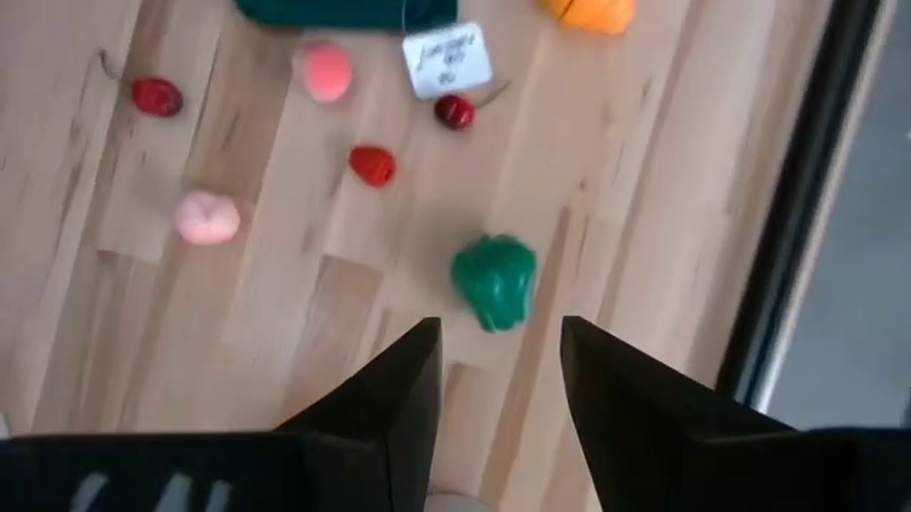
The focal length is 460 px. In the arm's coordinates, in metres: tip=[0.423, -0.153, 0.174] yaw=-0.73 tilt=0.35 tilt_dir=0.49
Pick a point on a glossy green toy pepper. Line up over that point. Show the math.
Glossy green toy pepper: pixel (494, 265)
Where the gripper would land: (445, 277)
Error right in the image ≈ 0.023 m
Error up in the image ≈ 0.010 m
Image right, in the arm's axes = (cos(yaw), sin(yaw)) = (cos(-0.73), sin(-0.73)) = (0.745, -0.667)
Image up, in the arm's axes = (-sin(yaw), cos(yaw)) = (0.667, 0.745)
Move = error right × image right + error up × image up = 0.023 × (0.745, -0.667) + 0.010 × (0.667, 0.745) = (0.024, -0.008) m
Target = tip + move = (0.423, -0.153) + (0.024, -0.008) = (0.447, -0.161) m
Length of the move = √(0.024² + (-0.008)²) = 0.025 m
Lined up before moving (within 0.02 m)? 0.025 ≥ 0.02, so no
